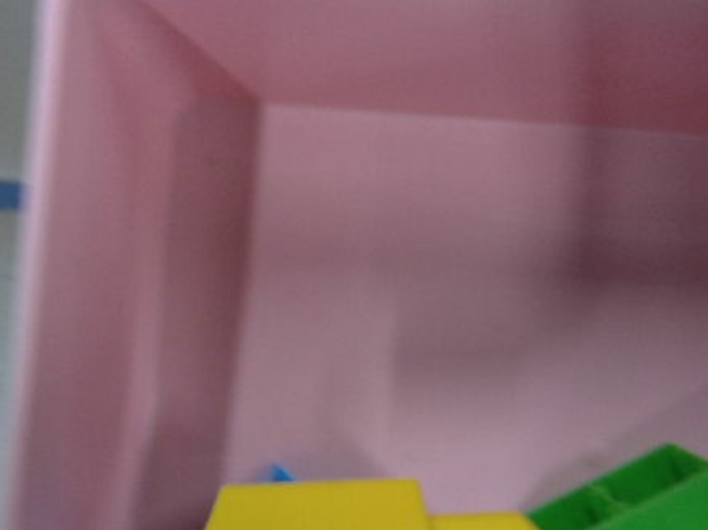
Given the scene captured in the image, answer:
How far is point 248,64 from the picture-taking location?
22.5 centimetres

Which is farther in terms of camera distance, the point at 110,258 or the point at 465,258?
the point at 465,258

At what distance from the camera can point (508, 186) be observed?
0.846ft

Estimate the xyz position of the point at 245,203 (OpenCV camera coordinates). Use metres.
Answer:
(-0.036, -0.020, 0.250)

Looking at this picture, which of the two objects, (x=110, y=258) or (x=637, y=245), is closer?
(x=110, y=258)

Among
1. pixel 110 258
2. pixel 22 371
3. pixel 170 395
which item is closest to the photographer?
pixel 22 371

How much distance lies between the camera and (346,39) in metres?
0.205

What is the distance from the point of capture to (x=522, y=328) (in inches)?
10.12

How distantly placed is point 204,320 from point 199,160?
5.3 cm

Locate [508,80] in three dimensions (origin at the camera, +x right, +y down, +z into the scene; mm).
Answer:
(45, -54, 227)

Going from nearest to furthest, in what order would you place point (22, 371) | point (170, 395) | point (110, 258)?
1. point (22, 371)
2. point (110, 258)
3. point (170, 395)

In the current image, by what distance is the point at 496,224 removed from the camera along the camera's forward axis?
0.844ft

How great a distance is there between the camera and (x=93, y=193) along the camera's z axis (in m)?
0.200

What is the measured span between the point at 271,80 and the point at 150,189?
53 millimetres

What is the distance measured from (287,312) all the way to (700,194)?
146 mm

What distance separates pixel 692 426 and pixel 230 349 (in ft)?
0.525

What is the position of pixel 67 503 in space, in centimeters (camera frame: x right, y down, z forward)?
(-7.8, 6.5, 20.0)

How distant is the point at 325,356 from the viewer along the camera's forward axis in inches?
9.88

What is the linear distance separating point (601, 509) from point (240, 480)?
11.5 cm

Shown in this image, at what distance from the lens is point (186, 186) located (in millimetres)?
249

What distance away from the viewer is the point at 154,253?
24.7 cm

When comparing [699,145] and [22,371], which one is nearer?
[22,371]
